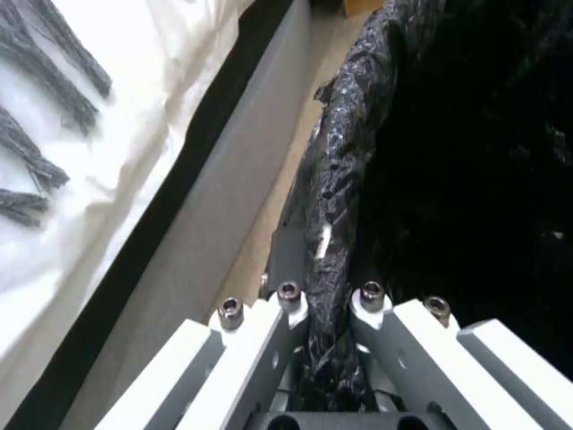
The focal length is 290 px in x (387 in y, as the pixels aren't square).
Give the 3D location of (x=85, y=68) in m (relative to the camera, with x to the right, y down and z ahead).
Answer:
(-0.209, -0.116, 0.300)

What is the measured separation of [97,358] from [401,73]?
44.1cm

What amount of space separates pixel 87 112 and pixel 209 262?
1.093ft

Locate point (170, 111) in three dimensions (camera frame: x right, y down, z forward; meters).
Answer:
(-0.164, -0.111, 0.408)

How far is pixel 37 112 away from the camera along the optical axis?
0.900 feet

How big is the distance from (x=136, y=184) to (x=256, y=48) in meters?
0.480

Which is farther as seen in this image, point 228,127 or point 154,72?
point 228,127

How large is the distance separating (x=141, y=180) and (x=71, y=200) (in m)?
0.088

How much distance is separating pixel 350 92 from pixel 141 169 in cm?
33.6

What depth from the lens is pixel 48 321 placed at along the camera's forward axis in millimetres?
285

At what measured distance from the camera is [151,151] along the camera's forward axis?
0.381m

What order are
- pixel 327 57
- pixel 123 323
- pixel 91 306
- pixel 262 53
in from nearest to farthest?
pixel 91 306 → pixel 123 323 → pixel 262 53 → pixel 327 57

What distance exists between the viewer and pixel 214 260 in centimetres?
61.0

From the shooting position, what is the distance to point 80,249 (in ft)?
1.000

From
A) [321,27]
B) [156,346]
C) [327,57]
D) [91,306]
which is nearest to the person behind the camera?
[91,306]

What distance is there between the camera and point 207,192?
0.574 m

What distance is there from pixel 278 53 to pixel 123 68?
21.27 inches

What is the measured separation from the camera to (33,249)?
0.268m

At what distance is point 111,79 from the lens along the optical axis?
0.320 m

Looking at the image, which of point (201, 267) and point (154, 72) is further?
point (201, 267)

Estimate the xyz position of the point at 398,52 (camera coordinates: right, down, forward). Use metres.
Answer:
(0.046, -0.052, 0.122)

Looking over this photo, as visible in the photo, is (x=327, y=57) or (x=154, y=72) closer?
(x=154, y=72)

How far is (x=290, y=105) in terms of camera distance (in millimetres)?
862
